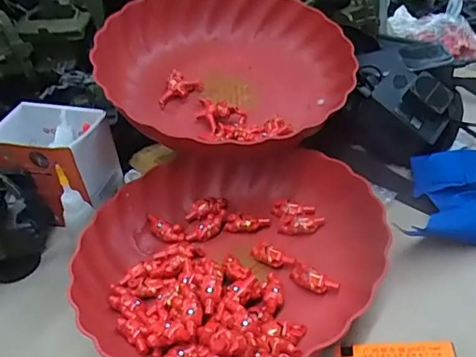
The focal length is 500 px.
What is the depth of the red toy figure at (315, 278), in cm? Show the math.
Edge pixels: (293, 267), (337, 290)
Physical size ≈ 4.0 cm
Size in pixels = √((337 - 293)² + (290 - 267)²) = 50 px
Depth = focal length · physical size / size in pixels = 500 · 4.0 / 50 = 40.0 cm
